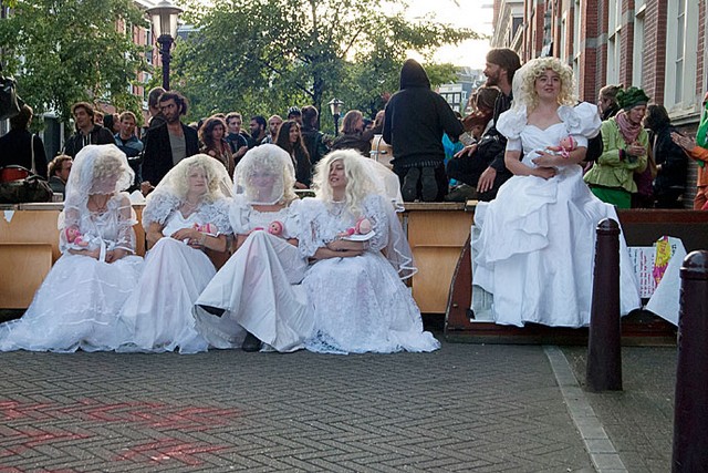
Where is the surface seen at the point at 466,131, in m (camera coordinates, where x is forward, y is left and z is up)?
(11.38, -1.10, 1.03)

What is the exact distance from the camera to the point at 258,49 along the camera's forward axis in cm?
4709

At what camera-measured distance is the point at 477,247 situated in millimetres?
9266

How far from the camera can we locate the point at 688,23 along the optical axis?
15430 mm

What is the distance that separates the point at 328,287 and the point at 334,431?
3.22 meters

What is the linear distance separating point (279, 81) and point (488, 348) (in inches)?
1561

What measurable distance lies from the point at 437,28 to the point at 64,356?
4216 cm

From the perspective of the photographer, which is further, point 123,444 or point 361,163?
point 361,163

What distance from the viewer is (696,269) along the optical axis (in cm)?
428

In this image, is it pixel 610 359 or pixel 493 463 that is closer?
pixel 493 463

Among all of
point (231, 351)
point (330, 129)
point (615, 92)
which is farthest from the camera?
point (330, 129)

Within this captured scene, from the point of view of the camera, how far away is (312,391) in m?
7.05

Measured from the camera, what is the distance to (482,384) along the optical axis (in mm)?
7312

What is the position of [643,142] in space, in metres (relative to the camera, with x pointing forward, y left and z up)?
(12.27, -3.07, 1.00)

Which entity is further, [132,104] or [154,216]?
[132,104]

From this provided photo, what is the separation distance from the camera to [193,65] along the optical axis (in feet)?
158

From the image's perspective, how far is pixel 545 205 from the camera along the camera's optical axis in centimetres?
894

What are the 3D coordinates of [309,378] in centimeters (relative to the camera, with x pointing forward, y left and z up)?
(755, 29, -92)

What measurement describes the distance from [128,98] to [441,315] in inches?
1139

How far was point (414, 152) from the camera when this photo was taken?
34.8 feet

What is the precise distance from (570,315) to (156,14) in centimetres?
1295

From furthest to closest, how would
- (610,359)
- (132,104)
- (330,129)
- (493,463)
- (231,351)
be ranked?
1. (330,129)
2. (132,104)
3. (231,351)
4. (610,359)
5. (493,463)

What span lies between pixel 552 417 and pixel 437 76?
46.8 meters
